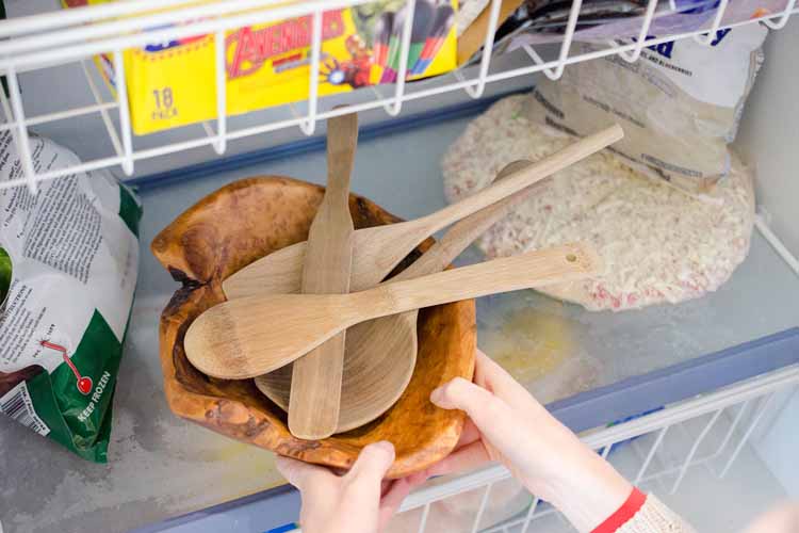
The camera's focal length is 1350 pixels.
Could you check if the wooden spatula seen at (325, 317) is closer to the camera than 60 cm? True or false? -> false
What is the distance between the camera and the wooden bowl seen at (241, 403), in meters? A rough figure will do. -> approximately 0.90 m
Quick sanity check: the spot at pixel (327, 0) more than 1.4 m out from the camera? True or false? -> false
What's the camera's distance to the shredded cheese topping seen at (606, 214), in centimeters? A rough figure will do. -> approximately 122 cm
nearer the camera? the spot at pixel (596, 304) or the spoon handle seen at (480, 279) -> the spoon handle seen at (480, 279)
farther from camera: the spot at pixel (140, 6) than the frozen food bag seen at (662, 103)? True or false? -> false
